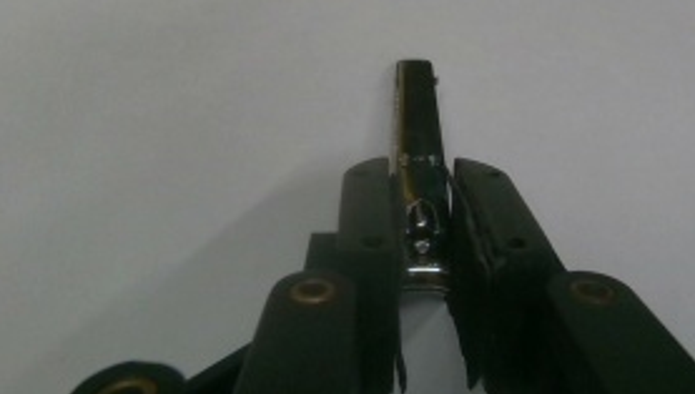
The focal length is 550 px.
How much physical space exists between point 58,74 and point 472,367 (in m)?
0.107

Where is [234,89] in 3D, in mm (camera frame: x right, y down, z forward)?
(-26, -25, 128)

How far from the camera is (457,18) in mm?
147

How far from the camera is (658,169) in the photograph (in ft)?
0.453

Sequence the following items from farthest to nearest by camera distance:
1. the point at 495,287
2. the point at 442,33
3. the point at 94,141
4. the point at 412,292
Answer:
the point at 442,33, the point at 94,141, the point at 412,292, the point at 495,287

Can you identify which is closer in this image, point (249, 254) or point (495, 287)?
point (495, 287)

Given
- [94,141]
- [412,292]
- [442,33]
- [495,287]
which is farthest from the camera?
[442,33]

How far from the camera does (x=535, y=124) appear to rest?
13.7cm

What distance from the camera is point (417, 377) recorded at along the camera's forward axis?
4.29 inches

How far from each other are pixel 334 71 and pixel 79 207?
65 mm

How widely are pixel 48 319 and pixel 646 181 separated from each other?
138 millimetres

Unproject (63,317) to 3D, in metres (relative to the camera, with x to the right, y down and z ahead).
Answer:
(-0.053, 0.022, 0.104)

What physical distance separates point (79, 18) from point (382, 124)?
7.6 centimetres

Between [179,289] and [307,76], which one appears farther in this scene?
[307,76]

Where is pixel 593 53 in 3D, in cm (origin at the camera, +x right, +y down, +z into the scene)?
(7.0, -4.1, 15.0)

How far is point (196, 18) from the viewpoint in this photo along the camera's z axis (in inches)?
5.30

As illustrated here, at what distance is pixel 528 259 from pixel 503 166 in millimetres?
61

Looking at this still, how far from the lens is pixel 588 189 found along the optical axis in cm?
13.2

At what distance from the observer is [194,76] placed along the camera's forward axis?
0.128 metres

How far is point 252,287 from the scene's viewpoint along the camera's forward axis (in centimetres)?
11.1

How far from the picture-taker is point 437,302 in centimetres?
9.6

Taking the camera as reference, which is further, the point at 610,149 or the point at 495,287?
the point at 610,149

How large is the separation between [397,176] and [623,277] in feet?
0.211
